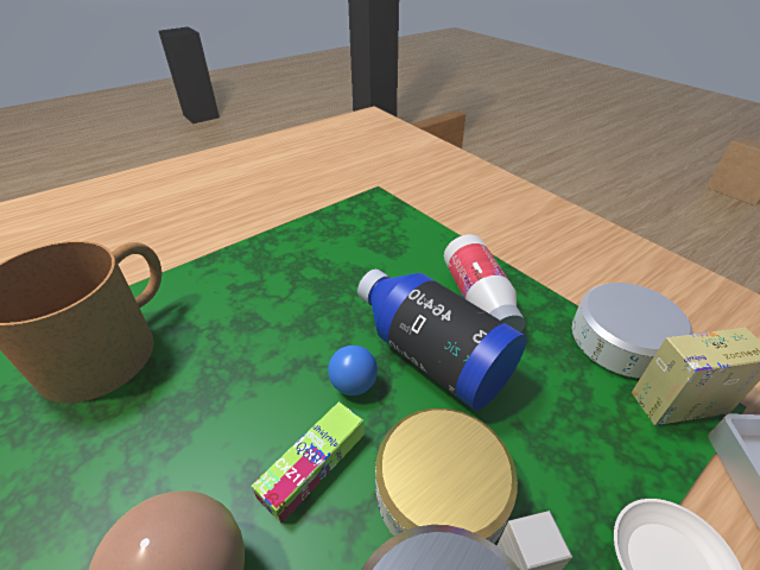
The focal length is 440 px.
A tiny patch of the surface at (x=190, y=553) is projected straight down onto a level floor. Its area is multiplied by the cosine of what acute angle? 36°
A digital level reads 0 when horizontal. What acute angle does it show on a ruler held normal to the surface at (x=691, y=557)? 90°
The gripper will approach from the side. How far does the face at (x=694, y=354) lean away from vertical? 90°
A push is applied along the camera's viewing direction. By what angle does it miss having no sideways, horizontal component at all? 49°
